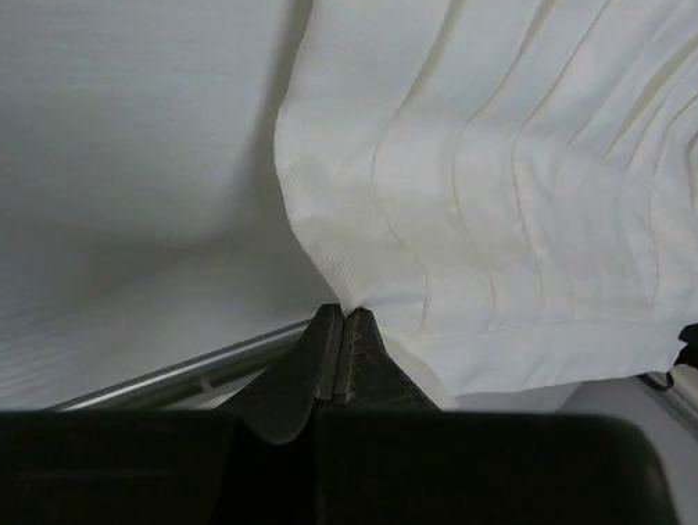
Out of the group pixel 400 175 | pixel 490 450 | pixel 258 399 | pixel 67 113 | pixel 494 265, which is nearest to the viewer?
pixel 490 450

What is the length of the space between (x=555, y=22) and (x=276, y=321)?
155 mm

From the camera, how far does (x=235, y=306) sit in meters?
0.202

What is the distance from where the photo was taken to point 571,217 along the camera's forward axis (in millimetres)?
261

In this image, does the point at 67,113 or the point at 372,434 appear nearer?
the point at 372,434

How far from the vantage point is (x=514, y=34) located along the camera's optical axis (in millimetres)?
180

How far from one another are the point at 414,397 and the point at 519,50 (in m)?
0.149

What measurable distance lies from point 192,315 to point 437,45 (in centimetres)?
12.0

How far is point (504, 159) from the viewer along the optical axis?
22.1 cm

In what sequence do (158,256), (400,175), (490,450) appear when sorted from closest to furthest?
(490,450) < (158,256) < (400,175)

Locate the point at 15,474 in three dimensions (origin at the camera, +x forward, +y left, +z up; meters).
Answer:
(0.033, 0.020, -0.013)

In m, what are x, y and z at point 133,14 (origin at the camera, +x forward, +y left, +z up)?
(0.111, 0.044, 0.051)

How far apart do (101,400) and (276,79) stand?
5.09 inches

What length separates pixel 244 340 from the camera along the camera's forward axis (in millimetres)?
223

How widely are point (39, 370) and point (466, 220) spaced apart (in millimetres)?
154

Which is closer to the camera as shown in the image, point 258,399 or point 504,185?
point 258,399

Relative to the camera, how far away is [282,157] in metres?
0.158

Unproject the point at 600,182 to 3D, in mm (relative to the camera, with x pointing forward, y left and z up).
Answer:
(278, -131, 42)

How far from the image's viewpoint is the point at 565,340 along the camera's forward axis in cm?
25.7

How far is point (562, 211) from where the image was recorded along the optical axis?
25.6cm

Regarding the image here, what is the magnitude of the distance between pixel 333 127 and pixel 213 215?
45 mm

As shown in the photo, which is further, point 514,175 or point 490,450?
point 514,175

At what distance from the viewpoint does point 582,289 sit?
265 millimetres
